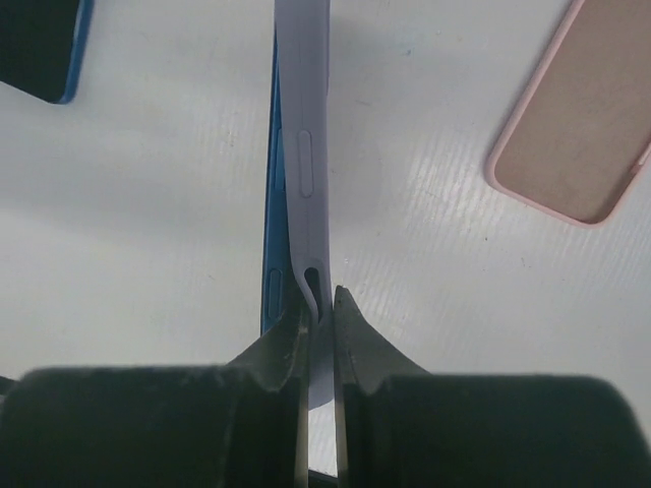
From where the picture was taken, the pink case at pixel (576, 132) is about 8.7 in away.
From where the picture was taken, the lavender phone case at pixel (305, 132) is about 4.1 in away.
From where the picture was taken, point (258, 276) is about 10.6 in away.
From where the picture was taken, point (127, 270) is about 11.1 in away.
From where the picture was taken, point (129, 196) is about 10.5 in away.
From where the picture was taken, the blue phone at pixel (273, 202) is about 4.5 in away.
